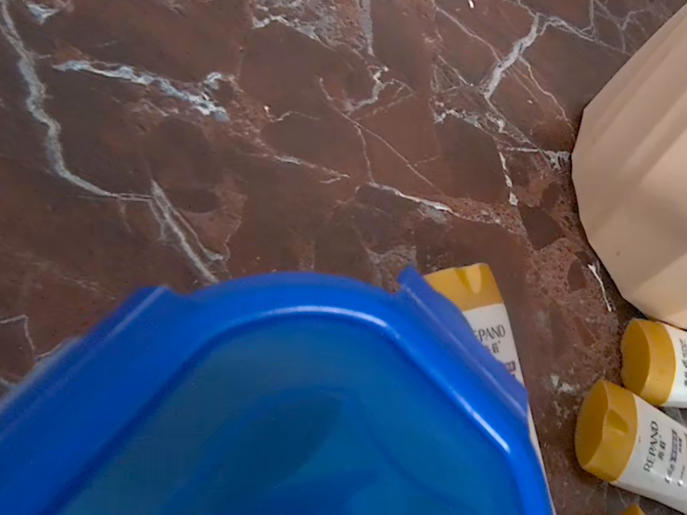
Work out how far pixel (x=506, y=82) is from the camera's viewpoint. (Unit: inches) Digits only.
13.3
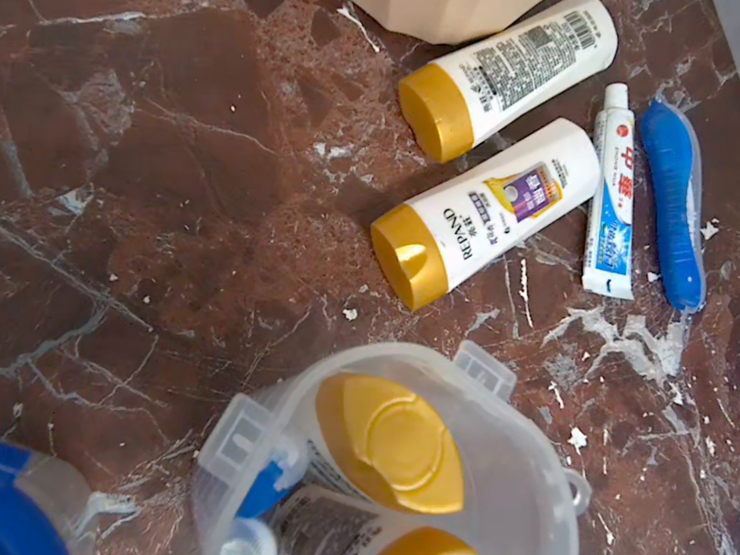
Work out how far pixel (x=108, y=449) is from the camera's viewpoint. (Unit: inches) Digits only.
9.2
